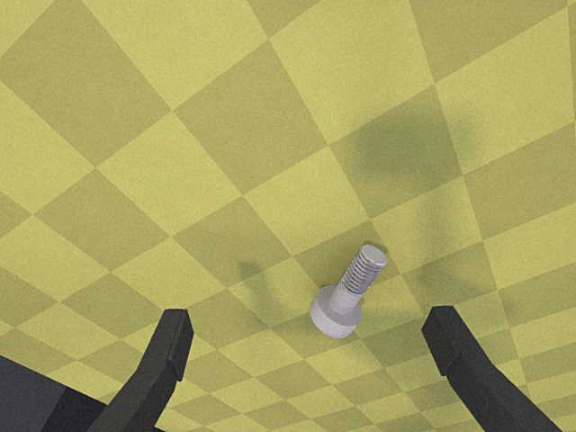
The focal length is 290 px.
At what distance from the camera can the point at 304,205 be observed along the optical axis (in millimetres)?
157

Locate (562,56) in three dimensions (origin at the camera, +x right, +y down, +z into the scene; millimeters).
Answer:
(114, -66, 119)

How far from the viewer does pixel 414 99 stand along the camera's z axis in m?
0.13

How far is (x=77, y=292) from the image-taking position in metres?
0.19

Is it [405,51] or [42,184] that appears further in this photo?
[42,184]

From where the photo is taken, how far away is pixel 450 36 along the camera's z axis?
0.12 meters

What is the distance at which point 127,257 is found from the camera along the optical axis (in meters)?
0.17

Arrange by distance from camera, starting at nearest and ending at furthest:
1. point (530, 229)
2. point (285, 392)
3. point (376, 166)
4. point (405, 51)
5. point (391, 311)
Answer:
point (405, 51)
point (376, 166)
point (530, 229)
point (391, 311)
point (285, 392)

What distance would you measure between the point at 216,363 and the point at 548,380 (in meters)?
0.31

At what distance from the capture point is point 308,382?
26.2 centimetres

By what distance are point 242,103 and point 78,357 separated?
24.5cm

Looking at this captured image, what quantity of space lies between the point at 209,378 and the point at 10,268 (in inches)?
6.64

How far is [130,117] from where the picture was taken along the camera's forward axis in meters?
0.13

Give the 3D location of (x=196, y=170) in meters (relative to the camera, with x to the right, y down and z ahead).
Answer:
(-0.046, -0.023, 0.144)

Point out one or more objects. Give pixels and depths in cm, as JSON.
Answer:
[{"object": "bolt", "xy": [346, 294], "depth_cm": 16.6}]

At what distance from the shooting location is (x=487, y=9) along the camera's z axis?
0.11 meters

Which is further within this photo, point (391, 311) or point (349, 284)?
point (391, 311)

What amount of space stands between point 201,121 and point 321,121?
0.179 ft
